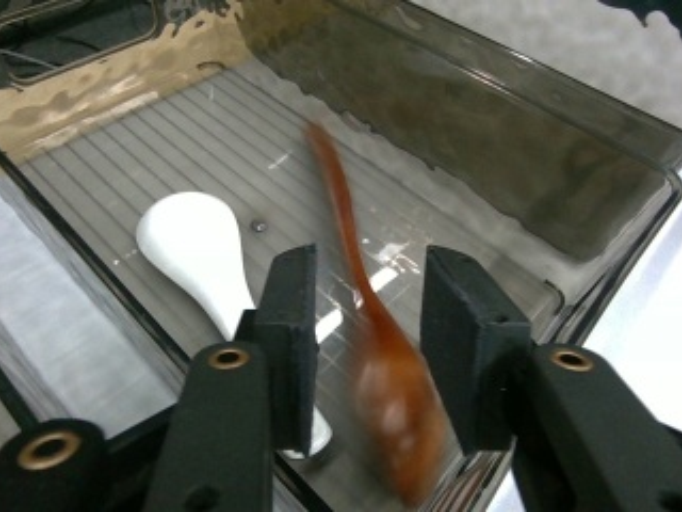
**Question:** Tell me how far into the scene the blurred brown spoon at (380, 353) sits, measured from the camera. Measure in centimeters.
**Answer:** 18.2

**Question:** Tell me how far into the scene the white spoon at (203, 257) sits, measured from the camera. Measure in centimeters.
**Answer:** 19.0

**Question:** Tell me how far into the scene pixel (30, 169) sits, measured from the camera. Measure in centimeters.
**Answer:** 23.0

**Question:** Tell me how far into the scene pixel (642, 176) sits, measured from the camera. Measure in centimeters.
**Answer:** 16.1

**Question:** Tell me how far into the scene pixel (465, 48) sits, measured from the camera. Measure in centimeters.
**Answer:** 19.8

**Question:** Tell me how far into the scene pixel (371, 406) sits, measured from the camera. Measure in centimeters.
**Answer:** 17.2

